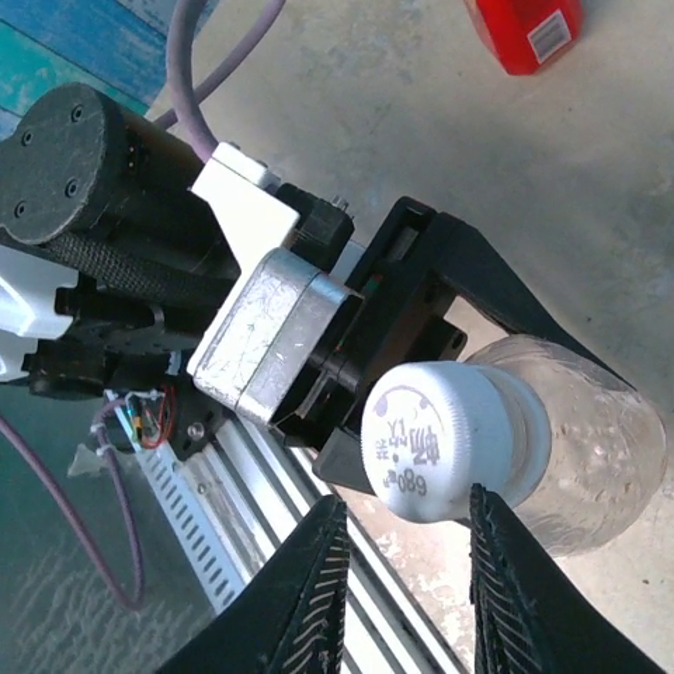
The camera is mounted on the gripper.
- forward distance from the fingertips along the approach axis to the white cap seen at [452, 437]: 0.8 cm
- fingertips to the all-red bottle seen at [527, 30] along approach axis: 32.8 cm
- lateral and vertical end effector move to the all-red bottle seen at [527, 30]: right 7.5 cm; up 8.3 cm
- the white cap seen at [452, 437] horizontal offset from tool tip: right 0.8 cm
